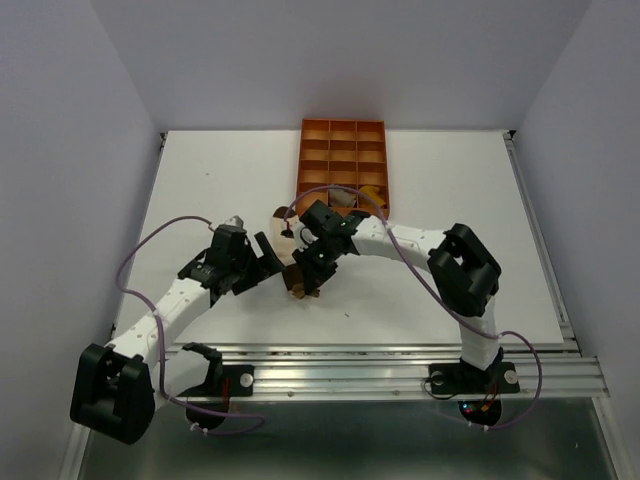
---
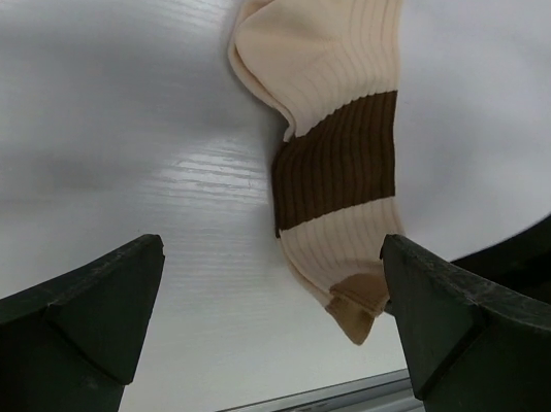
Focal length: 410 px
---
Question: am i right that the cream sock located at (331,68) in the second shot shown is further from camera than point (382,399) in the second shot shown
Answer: no

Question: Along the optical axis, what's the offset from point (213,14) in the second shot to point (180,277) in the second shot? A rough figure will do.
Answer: 43 mm

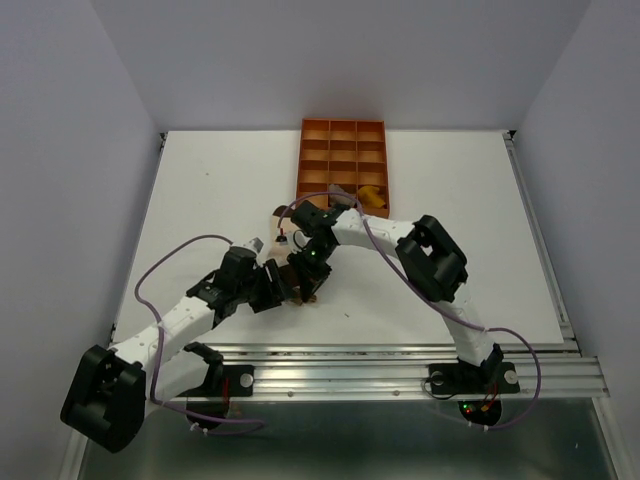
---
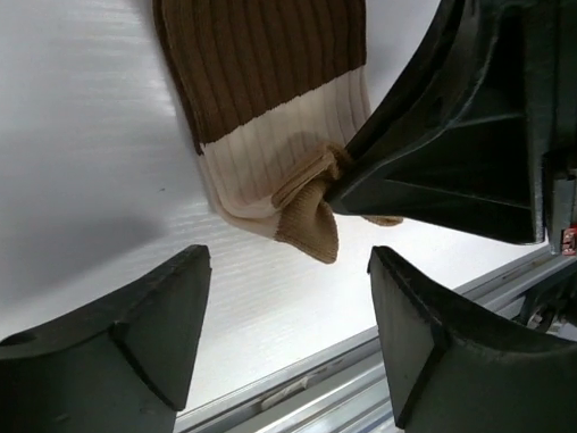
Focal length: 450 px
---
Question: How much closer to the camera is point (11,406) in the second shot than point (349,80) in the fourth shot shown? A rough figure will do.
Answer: 106 mm

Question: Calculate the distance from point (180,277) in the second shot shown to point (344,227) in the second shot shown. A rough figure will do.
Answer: 91 mm

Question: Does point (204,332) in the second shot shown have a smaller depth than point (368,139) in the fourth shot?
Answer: no

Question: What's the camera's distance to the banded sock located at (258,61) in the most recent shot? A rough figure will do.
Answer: 152 mm

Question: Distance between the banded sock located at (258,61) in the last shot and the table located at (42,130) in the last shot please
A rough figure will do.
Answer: 70 mm

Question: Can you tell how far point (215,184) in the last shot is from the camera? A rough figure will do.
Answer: 163 mm

